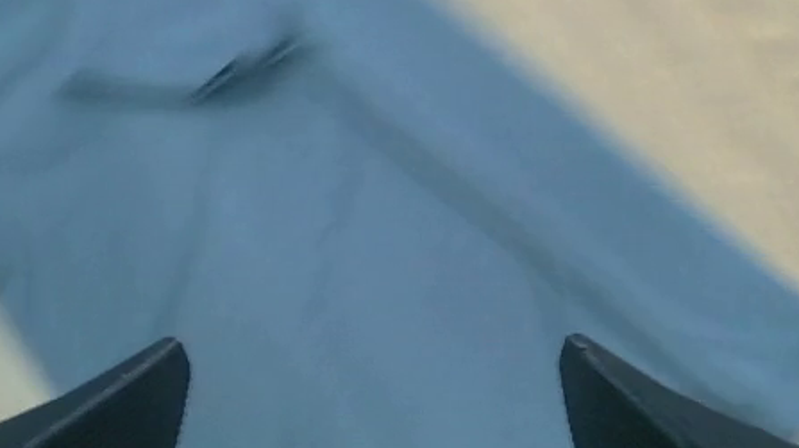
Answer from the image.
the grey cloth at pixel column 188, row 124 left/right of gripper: Left
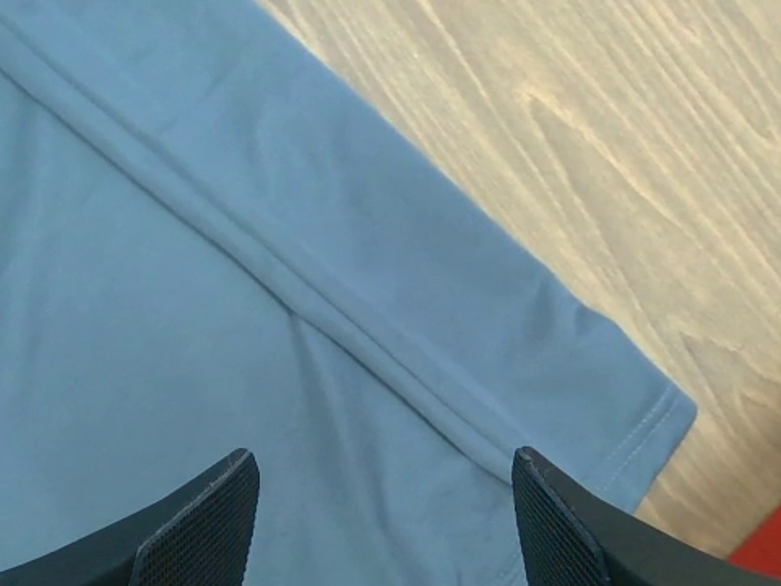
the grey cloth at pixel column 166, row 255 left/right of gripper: Left
